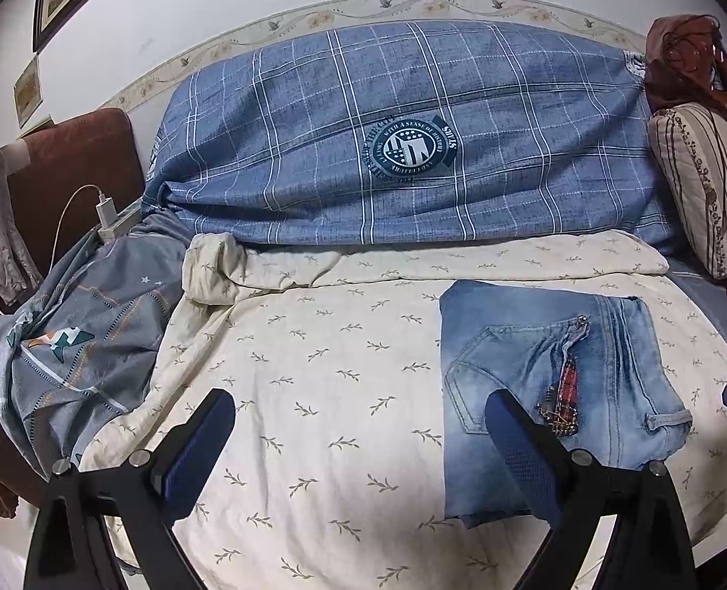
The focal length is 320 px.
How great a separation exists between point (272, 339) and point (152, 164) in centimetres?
57.6

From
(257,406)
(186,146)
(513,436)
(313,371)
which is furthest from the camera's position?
(186,146)

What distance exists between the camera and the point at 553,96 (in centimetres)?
41.5

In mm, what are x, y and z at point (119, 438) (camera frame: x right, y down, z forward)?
(-264, 153, 235)

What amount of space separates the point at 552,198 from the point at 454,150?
0.615ft

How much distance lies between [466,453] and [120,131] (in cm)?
120.4

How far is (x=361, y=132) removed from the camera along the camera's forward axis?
1.625 feet

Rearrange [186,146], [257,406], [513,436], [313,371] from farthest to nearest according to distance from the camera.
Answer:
[186,146]
[313,371]
[257,406]
[513,436]

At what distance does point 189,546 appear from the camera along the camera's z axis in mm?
171

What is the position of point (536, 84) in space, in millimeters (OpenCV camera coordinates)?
(318, -389, 414)

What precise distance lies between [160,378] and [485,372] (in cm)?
36.8

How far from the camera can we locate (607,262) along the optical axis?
0.363 meters

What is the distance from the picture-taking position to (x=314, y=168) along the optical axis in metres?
0.499

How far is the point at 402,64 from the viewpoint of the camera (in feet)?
1.459

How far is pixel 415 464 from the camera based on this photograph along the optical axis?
22.6 centimetres

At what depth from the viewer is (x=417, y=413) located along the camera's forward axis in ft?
0.862

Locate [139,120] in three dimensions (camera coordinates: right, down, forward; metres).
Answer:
(-0.755, -0.602, 0.736)

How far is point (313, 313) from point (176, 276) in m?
0.245

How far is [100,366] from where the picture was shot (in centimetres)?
28.6

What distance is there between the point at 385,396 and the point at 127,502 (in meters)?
0.255

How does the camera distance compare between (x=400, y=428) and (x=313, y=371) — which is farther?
(x=313, y=371)

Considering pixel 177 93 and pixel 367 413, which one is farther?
pixel 177 93

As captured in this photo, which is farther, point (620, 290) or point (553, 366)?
point (620, 290)
